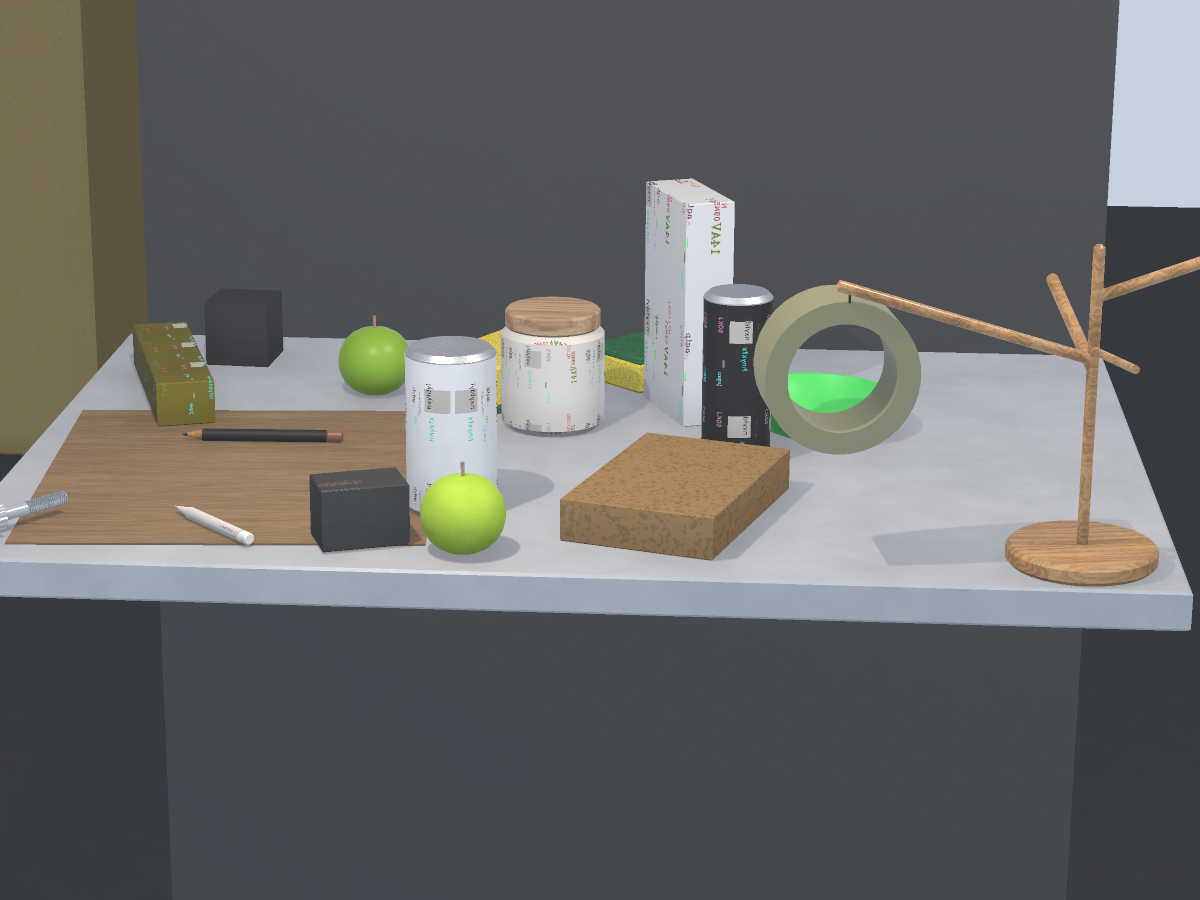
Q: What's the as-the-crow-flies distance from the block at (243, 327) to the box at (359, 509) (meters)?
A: 0.50
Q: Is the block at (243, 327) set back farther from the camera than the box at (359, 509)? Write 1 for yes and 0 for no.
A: 1
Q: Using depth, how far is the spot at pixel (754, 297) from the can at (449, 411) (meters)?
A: 0.27
